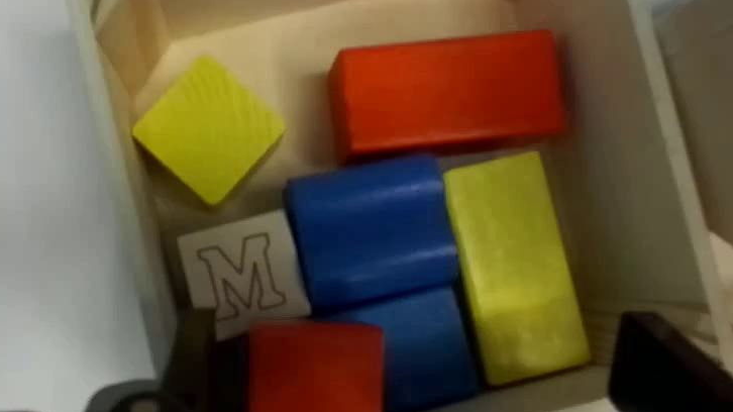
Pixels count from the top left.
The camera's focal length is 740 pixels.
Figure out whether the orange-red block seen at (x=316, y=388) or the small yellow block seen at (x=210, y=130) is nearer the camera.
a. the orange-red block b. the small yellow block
a
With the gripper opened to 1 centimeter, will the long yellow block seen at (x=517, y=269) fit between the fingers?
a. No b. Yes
a
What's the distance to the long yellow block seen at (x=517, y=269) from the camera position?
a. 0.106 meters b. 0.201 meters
b
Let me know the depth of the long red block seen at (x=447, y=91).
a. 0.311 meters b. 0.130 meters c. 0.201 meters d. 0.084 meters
c
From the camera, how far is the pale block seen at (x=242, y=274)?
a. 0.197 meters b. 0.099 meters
a
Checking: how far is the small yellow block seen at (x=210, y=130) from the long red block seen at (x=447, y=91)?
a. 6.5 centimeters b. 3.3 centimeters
a
